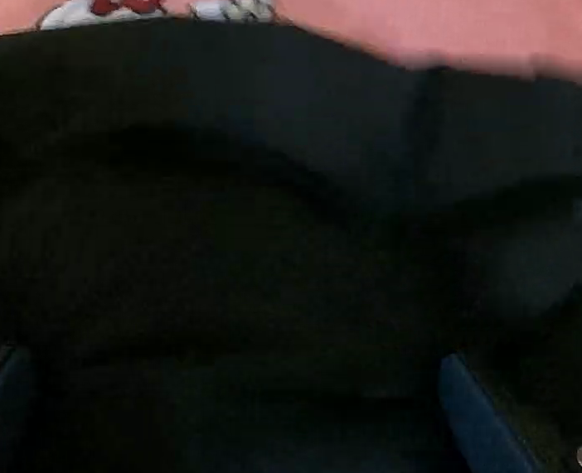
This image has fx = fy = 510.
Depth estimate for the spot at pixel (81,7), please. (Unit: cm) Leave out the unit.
38.2
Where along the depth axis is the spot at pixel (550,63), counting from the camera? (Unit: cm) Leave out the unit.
27.9
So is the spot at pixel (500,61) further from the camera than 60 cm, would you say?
No
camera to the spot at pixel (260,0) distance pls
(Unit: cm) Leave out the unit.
34.5
